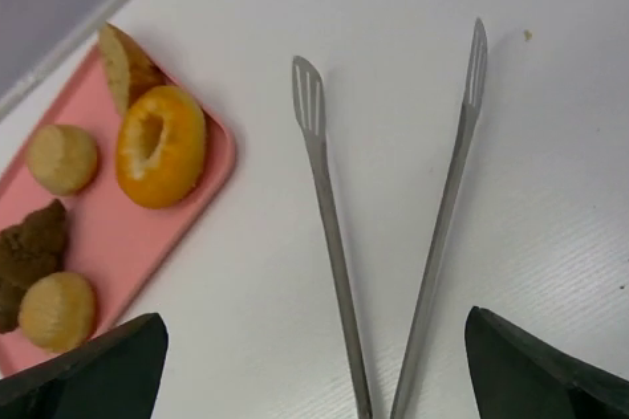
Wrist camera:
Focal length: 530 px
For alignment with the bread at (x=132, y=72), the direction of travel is left.
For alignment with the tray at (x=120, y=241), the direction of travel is left.
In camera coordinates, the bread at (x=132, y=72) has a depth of 436 millimetres.
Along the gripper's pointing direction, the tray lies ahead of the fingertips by 218 millimetres.
